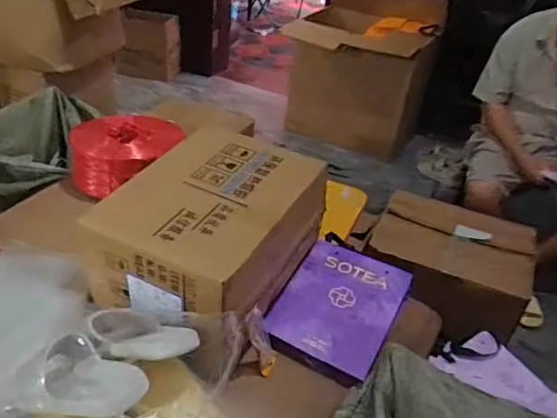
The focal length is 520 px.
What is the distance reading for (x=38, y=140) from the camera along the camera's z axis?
152.3cm

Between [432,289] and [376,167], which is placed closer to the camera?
[432,289]

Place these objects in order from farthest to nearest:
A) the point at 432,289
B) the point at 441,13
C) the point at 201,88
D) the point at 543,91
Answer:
the point at 201,88, the point at 441,13, the point at 543,91, the point at 432,289

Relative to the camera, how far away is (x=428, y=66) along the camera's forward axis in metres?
2.19

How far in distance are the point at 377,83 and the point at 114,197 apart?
163.5 centimetres

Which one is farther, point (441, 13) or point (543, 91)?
point (441, 13)

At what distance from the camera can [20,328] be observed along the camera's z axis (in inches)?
33.31

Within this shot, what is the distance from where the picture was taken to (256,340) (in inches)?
33.56

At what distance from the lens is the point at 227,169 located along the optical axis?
3.068 feet

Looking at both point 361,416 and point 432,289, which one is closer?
point 361,416

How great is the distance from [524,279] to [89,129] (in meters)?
1.05

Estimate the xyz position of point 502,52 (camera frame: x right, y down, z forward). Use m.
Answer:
(0.710, -0.497, 1.699)

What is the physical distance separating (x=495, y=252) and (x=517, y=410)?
567mm

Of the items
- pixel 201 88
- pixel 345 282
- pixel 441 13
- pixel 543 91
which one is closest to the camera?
pixel 345 282

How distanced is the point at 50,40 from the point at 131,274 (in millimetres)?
1412

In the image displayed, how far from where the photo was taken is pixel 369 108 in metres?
2.26

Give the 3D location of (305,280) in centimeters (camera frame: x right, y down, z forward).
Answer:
(5.1, 13.6, 99.7)

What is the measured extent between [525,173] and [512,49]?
392 mm

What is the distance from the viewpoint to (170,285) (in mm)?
772

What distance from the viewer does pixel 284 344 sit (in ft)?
3.00

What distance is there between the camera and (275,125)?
250.9 centimetres

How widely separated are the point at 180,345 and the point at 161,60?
7.344 ft

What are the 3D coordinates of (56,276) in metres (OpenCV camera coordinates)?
(-0.423, 0.128, 0.957)
